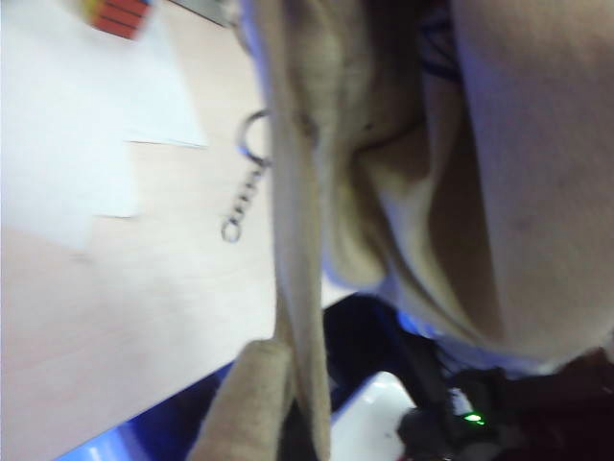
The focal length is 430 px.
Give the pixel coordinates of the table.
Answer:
(115, 318)

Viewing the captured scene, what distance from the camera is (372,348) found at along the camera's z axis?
101.6 centimetres

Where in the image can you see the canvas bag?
(498, 174)
